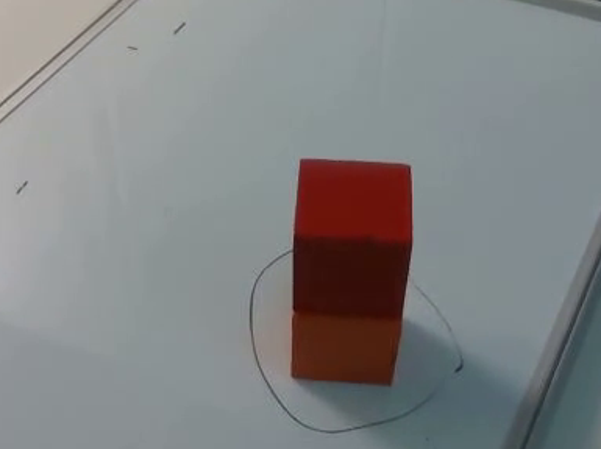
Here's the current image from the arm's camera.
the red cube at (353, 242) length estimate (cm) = 6.7
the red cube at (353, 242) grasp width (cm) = 4.7
